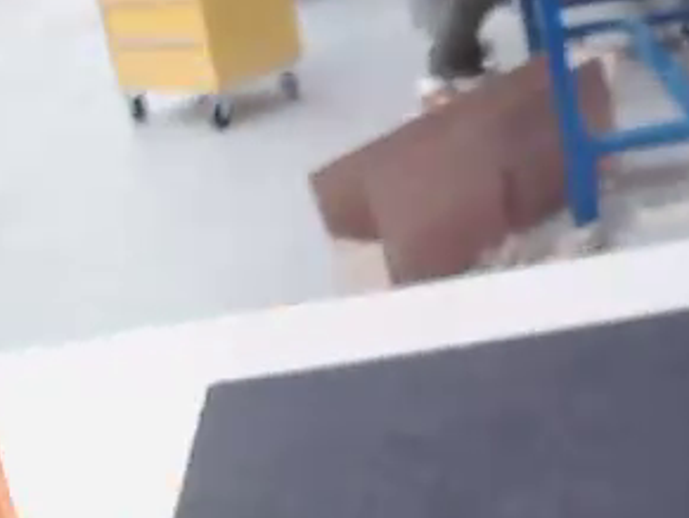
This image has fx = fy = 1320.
farther-by the surface at 358,65 vs the surface at 268,488: 4.7 m
depth order the surface at 60,322 vs the surface at 420,43 - farther: the surface at 420,43
estimated depth of the surface at 635,159: 3.6 m
